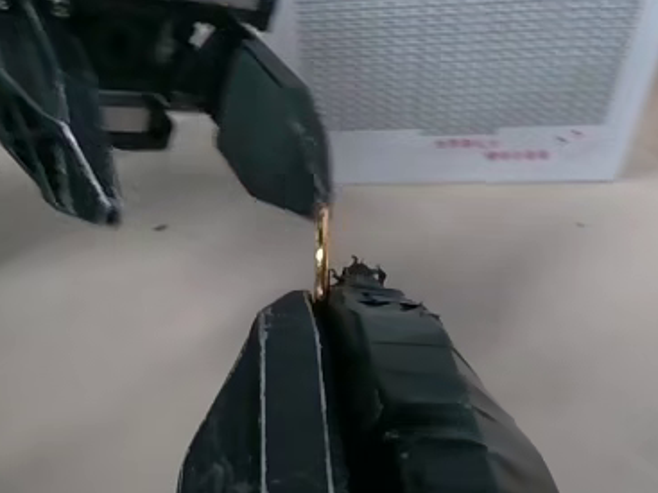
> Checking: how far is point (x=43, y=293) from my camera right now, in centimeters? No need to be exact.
Roughly 30 centimeters from the viewpoint.
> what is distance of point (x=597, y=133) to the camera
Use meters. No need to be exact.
The camera is 0.32 meters from point (x=597, y=133).
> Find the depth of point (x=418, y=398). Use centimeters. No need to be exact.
About 7 centimeters from the camera.
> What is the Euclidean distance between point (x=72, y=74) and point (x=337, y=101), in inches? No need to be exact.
Approximately 7 inches.
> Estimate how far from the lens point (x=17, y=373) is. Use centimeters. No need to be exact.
27 centimeters from the camera.
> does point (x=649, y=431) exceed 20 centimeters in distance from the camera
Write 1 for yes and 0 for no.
1
